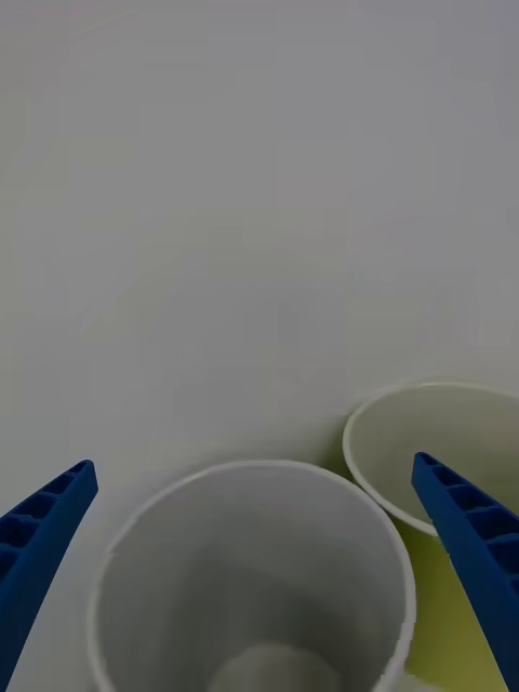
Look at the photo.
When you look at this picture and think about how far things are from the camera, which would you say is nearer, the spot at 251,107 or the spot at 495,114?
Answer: The spot at 251,107.
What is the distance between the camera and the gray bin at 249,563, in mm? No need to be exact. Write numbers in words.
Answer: Three hundred eighty-two millimetres.
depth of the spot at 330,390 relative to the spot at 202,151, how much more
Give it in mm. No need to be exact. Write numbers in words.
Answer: One hundred six millimetres.
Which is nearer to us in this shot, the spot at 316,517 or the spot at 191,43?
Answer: The spot at 191,43.
